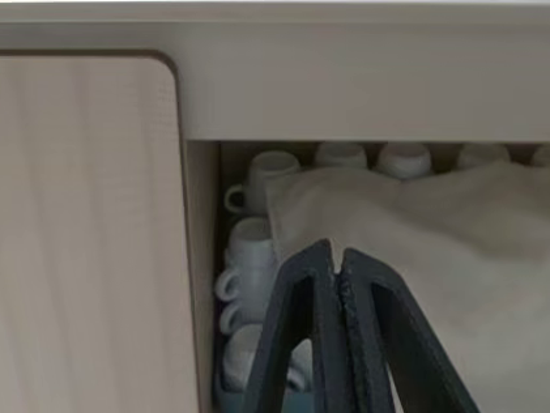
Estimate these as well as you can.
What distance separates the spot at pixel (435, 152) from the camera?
Depth: 1.027 m.
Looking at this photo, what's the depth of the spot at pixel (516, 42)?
Estimated at 0.611 m.
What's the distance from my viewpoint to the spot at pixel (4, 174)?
It's roughly 0.657 m from the lens.
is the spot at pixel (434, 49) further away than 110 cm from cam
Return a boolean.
false
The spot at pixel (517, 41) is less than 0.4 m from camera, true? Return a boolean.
false
